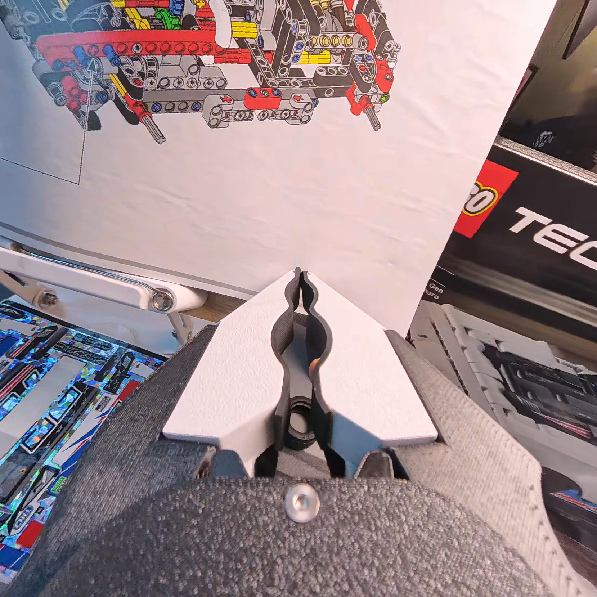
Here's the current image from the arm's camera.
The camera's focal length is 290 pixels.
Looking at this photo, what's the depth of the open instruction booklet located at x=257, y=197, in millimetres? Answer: about 124mm
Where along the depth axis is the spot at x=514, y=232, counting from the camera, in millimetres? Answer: about 160mm
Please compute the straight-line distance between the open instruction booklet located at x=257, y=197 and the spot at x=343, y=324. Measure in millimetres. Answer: about 67mm
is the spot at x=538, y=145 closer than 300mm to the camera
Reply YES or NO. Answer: YES
